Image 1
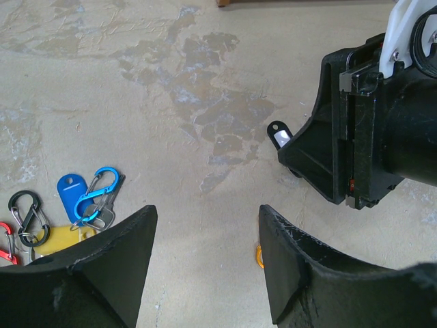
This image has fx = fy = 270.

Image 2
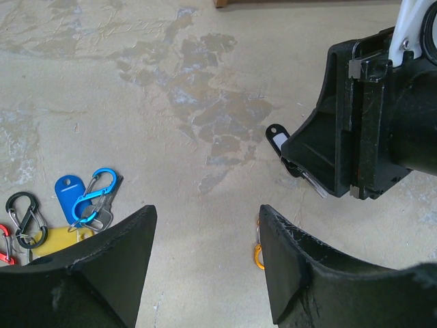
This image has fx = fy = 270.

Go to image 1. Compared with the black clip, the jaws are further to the right in the image.
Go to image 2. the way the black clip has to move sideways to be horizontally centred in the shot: right.
